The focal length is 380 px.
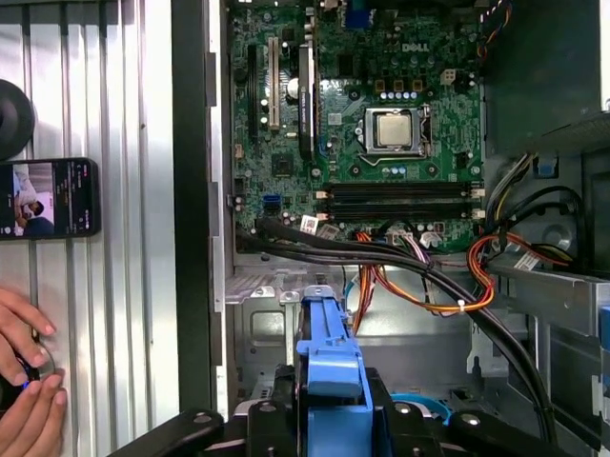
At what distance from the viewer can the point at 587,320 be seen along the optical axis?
0.767 feet

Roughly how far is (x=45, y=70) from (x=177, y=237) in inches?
12.35

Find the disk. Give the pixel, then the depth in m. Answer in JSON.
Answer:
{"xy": [330, 352], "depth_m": 0.136}

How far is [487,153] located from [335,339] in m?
0.30

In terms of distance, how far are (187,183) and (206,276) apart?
5.4cm

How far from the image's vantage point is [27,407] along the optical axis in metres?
0.35

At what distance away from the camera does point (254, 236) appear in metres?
0.36

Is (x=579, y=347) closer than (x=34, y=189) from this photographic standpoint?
Yes

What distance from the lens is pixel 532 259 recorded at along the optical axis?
12.90 inches

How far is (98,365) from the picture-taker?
1.285 ft

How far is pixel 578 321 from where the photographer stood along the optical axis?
0.24 m

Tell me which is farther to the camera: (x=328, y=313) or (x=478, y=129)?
(x=478, y=129)

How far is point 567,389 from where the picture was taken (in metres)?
0.25

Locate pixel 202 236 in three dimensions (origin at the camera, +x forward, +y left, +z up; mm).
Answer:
(214, 58, -2)

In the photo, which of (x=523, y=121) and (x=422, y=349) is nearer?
(x=523, y=121)

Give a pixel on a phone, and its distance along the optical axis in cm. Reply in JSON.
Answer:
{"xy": [49, 196], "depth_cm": 37.6}

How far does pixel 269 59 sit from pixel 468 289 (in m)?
0.30

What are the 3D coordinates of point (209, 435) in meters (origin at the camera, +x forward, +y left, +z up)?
(0.098, 0.025, -0.053)

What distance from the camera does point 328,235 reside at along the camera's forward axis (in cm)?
30.8
